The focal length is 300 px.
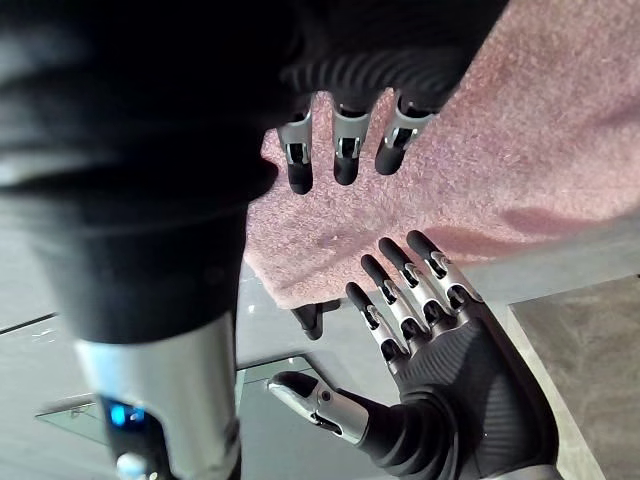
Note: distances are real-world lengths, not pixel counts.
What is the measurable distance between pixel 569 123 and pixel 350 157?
0.645 ft

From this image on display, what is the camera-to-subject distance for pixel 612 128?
0.764ft

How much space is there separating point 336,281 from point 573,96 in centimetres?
24.7

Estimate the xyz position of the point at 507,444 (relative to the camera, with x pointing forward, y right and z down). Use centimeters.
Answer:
(16.5, 10.8, 10.6)

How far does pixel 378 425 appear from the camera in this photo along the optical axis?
0.177 m

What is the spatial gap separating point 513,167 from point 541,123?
36 mm

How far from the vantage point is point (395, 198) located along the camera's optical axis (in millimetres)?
269

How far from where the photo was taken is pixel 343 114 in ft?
0.428

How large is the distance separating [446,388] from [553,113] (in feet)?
0.720

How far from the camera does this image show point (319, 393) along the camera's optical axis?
0.594 feet

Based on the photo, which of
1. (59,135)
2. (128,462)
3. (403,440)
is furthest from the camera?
(403,440)

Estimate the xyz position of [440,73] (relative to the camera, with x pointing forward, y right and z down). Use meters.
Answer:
(0.071, 0.030, -0.042)

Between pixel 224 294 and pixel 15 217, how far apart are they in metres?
0.034

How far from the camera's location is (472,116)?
22.8 centimetres

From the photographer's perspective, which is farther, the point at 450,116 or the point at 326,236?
the point at 326,236

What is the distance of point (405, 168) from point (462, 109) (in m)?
0.057

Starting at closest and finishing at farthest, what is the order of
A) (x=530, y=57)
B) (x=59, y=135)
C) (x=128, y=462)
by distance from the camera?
(x=59, y=135), (x=128, y=462), (x=530, y=57)

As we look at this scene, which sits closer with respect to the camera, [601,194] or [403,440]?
[403,440]

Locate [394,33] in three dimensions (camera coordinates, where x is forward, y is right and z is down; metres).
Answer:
(0.057, 0.016, -0.041)

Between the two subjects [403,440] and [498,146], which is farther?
[498,146]

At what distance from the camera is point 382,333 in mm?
246

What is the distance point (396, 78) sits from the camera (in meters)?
0.070

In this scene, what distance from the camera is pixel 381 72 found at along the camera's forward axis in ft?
0.216
